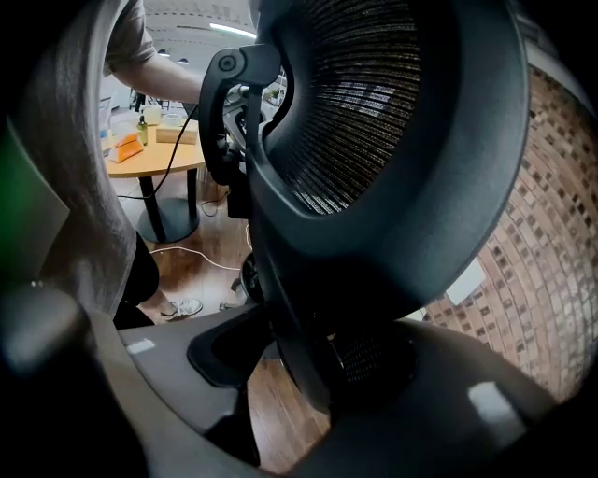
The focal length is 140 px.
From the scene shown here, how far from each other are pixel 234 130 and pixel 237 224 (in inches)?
46.16

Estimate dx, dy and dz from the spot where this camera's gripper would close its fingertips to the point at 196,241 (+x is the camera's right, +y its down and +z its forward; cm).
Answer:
(-84.5, -1.0, 88.9)

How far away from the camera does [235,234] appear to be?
1222 millimetres

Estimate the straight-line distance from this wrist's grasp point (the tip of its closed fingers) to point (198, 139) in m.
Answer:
0.988

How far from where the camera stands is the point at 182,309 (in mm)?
674

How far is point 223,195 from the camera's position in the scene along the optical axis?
1450 millimetres

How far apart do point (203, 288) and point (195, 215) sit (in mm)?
702

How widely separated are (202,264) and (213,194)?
0.854 meters

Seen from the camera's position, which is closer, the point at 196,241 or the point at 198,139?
the point at 198,139

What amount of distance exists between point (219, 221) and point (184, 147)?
762 mm

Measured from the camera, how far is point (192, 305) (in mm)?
721

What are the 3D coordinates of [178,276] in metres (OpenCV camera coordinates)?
(-0.845, 0.283, 0.775)

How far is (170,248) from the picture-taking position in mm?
846

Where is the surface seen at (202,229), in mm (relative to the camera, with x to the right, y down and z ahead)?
(-863, -59, 1083)

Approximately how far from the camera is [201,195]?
4.267 feet

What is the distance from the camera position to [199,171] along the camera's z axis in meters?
1.405

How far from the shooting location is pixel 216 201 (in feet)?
4.427

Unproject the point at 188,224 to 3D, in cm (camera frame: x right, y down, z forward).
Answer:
(-97.6, -9.9, 102.7)

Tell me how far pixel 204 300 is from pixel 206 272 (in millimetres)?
206

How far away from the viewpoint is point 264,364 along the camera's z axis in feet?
2.334

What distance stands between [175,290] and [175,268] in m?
0.166
